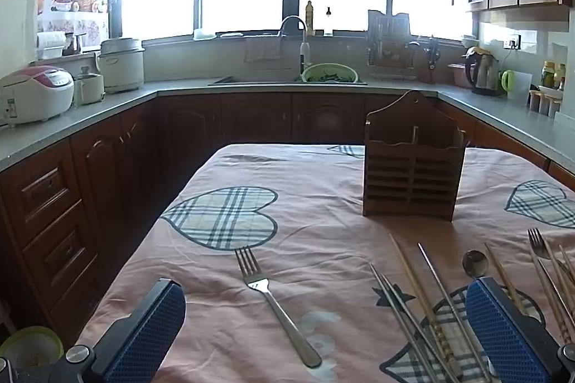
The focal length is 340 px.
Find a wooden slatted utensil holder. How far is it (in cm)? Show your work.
Pixel: (412, 166)
Endpoints: (410, 215), (417, 91)
Apparent size = √((417 − 410)² + (215 − 91)²) = 124 px
Physical size ≈ 19.1 cm
Depth = focal length × physical size ÷ apparent size = 340 × 19.1 ÷ 124 = 52.4 cm
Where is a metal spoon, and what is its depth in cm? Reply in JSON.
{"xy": [474, 263], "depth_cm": 37.3}
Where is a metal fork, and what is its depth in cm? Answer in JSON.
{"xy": [277, 305], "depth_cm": 32.8}
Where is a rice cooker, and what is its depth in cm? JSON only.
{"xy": [36, 93], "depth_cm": 88.8}
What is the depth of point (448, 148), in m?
0.466
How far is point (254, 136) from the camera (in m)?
1.665
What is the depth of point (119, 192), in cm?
126.4
